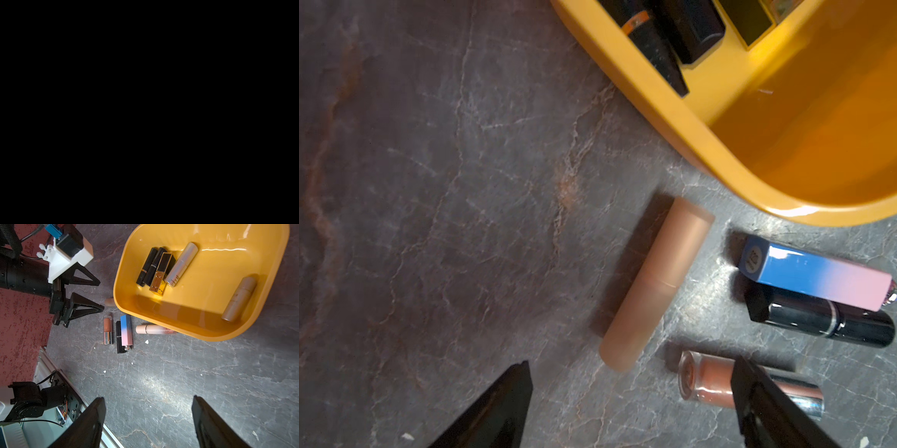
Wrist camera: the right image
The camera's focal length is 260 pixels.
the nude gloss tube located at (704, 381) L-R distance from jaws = right 4 cm
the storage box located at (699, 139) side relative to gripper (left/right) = right
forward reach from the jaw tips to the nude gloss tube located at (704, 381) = 2 cm
